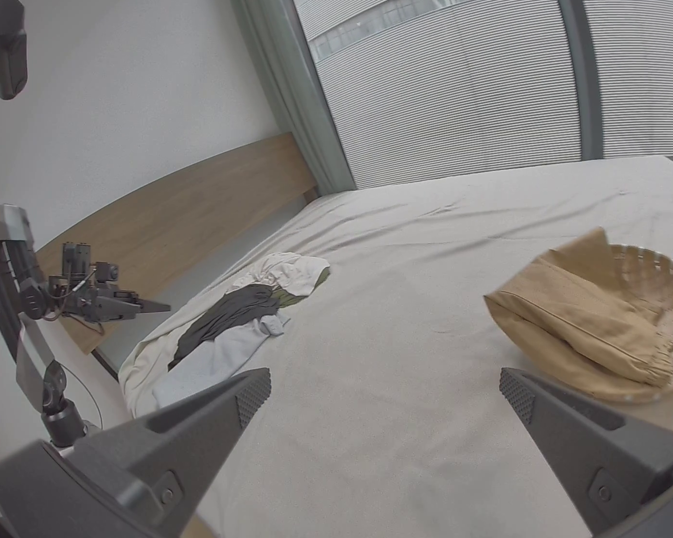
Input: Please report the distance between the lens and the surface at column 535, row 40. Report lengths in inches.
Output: The camera is 24.6 inches from the surface at column 535, row 40.
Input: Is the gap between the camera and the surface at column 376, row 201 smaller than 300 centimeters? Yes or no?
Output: Yes
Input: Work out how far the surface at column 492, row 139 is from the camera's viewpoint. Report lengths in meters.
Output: It's about 1.011 meters away.
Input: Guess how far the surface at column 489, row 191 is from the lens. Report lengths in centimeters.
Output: Close to 79.5 centimeters.
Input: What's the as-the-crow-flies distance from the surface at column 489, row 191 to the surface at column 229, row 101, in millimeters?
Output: It comes to 1427 millimeters.
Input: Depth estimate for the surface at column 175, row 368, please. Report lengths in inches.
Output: Roughly 22.5 inches.
